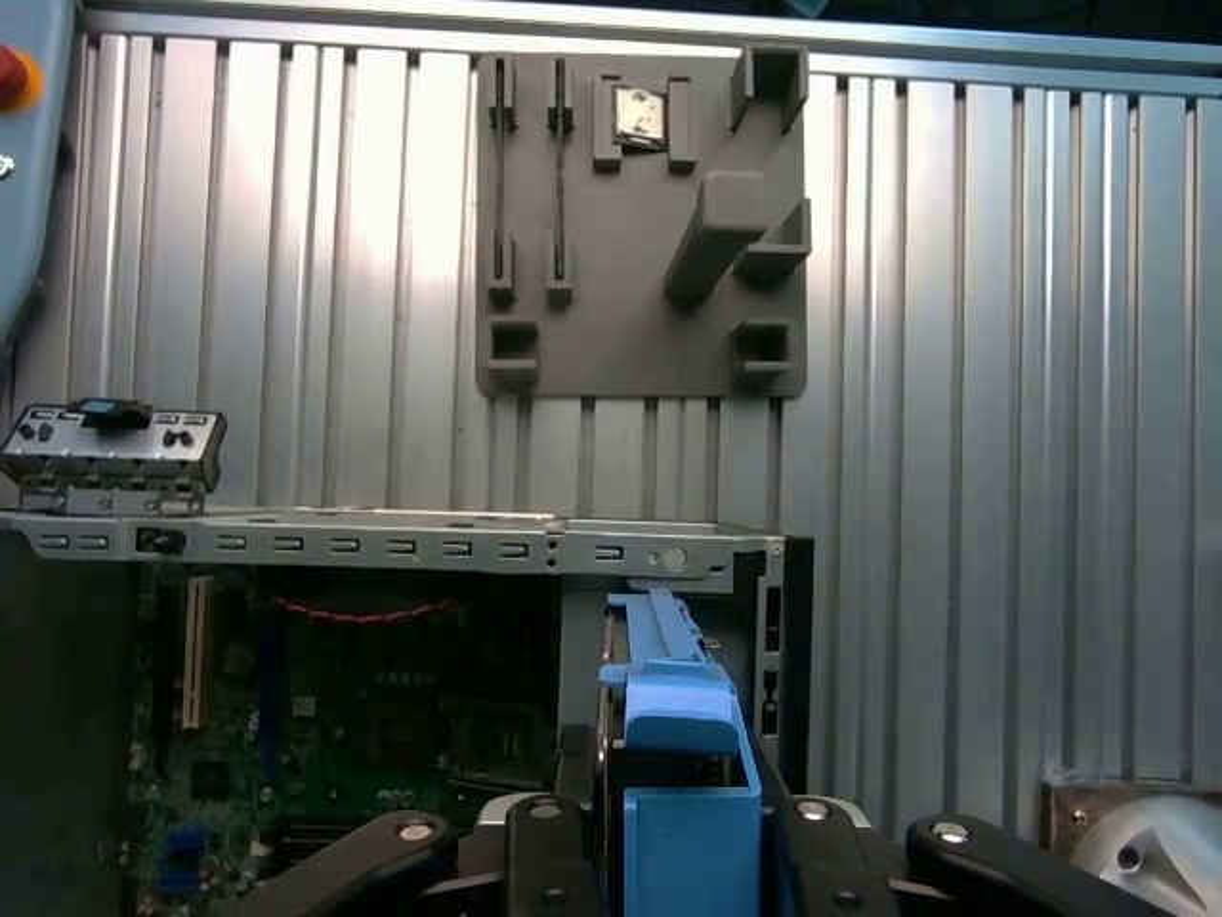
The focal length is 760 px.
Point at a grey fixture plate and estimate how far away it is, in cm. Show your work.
Pixel: (642, 213)
Opposite edges: (643, 56), (643, 398)
Apparent size = 398 - 56 = 342 px
Physical size ~ 21.5 cm
Depth = focal length * physical size / apparent size = 760 * 21.5 / 342 = 47.8 cm
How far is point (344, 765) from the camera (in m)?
0.442
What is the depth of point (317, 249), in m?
0.469
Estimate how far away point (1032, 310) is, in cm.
49.0
